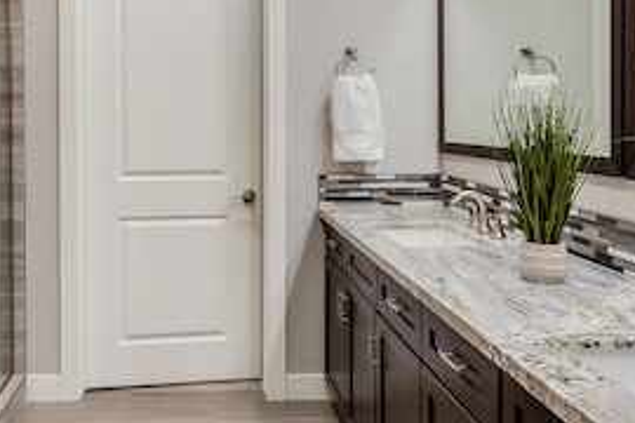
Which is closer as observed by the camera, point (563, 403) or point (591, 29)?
point (563, 403)

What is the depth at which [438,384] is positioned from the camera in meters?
1.78

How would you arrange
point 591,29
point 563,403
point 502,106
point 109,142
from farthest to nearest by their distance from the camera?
point 109,142 → point 502,106 → point 591,29 → point 563,403

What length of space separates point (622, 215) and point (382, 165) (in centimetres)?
131

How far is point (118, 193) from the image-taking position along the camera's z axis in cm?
308

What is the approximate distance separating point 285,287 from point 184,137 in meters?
0.81

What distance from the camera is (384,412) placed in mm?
2276

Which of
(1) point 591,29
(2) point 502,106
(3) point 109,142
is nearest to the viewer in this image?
(1) point 591,29

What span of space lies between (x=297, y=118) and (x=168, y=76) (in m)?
0.62

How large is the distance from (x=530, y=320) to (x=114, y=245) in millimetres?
2084

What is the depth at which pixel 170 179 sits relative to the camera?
313cm

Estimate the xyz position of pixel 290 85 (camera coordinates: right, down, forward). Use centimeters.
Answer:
(-13, -56, 303)

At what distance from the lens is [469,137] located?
2886mm

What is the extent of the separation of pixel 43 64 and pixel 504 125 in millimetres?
1887

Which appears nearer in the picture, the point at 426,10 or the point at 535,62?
the point at 535,62

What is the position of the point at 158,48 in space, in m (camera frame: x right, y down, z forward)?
(-0.72, -0.74, 3.00)

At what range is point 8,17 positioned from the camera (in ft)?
9.00

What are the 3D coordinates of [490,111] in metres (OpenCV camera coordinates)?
(0.62, -0.38, 2.67)

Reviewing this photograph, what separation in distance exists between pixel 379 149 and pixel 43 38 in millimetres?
1538

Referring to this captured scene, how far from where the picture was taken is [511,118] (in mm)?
2461

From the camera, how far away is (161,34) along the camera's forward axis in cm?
300

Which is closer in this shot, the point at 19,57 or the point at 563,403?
the point at 563,403

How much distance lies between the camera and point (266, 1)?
295cm
